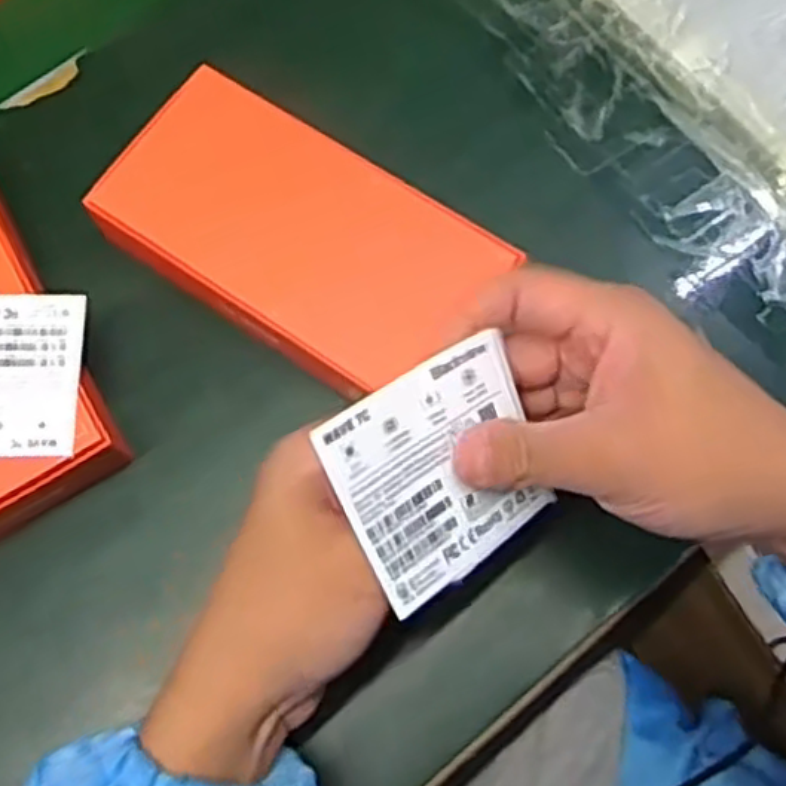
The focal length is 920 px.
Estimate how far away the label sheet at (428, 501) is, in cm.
31.7
